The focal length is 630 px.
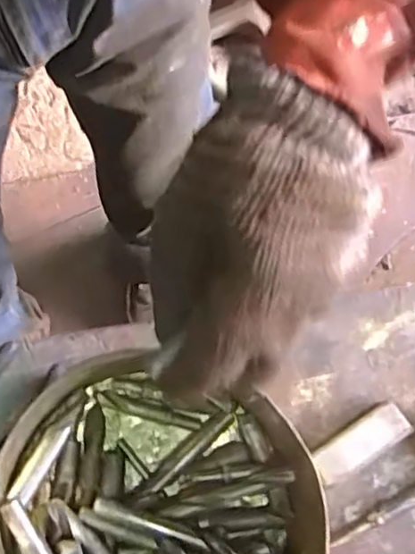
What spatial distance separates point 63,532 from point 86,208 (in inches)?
35.56

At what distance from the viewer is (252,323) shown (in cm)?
27.2

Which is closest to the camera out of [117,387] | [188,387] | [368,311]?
[188,387]

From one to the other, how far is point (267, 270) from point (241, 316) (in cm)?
2.3

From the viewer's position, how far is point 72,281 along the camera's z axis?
116.6 cm

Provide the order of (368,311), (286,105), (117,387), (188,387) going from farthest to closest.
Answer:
(368,311) > (117,387) > (188,387) > (286,105)

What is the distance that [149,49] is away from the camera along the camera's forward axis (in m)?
0.537

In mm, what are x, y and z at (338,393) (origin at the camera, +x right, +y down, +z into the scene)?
(95, 86, 464)

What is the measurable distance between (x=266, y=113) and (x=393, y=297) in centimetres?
26.2

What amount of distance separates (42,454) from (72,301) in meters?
0.779

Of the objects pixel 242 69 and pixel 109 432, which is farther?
pixel 109 432

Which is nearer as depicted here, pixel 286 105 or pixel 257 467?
pixel 286 105

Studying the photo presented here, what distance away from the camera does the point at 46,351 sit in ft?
1.472

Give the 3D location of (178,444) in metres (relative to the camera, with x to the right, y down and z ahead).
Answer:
(-0.021, 0.118, 0.432)

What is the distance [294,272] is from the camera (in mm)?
272

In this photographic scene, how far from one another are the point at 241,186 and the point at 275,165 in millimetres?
17

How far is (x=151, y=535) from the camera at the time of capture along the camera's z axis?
1.265 feet

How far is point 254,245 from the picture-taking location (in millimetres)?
267

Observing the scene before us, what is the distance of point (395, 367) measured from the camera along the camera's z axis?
470 millimetres

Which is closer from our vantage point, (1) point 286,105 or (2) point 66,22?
(1) point 286,105

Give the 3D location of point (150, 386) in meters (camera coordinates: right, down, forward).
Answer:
(-0.040, 0.076, 0.429)

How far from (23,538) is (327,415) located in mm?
225

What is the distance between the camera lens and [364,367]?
0.471 meters
